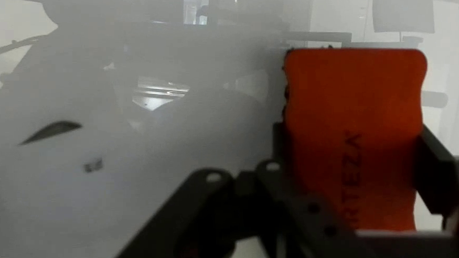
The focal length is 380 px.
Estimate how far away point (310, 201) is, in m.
0.10
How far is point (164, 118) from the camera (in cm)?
16.1
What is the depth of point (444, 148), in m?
0.14
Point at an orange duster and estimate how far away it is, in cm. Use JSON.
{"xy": [355, 94], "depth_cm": 14.7}
